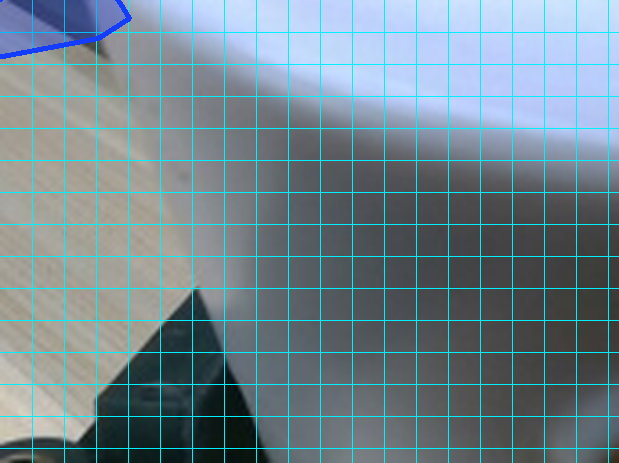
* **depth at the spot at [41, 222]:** 18 centimetres
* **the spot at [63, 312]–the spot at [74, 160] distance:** 4 centimetres
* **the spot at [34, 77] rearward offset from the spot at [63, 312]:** 5 centimetres
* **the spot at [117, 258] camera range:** 17 centimetres
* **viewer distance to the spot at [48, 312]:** 16 centimetres
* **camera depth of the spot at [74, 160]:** 19 centimetres
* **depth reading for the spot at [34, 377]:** 15 centimetres
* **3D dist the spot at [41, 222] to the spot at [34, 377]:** 4 centimetres
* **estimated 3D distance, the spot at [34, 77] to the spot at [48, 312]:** 8 centimetres
